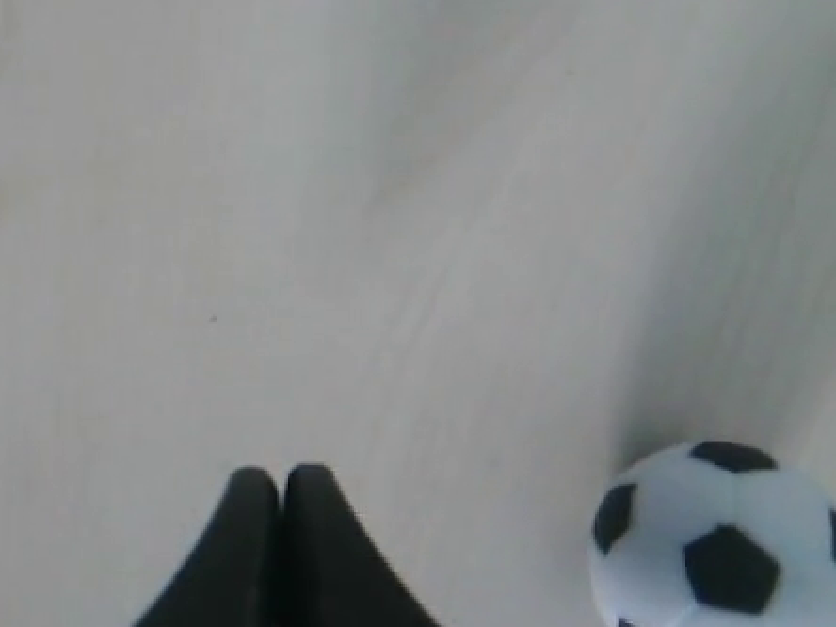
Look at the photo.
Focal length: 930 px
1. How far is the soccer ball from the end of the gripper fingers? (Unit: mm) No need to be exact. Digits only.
56
